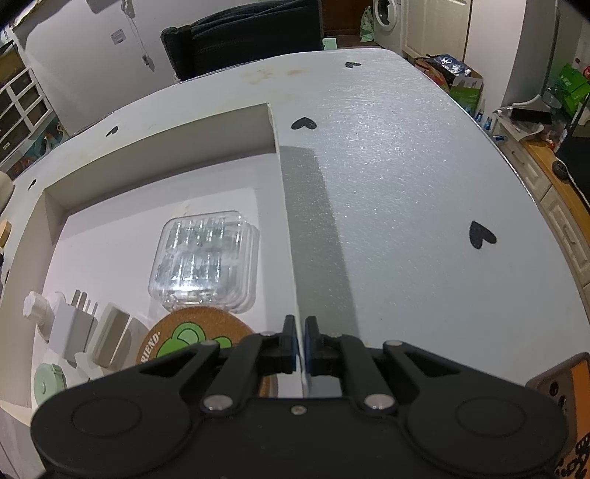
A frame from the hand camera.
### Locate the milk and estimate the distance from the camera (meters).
I can't spot any milk.

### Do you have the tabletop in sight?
yes

